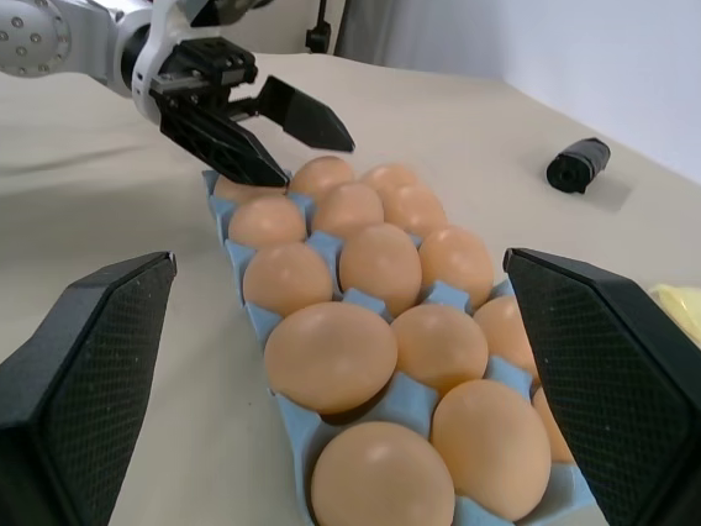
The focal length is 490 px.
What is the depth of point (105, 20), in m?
0.301
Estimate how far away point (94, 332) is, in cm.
6.7
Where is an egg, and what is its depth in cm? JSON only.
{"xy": [378, 475], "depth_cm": 14.6}
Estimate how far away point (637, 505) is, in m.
0.063
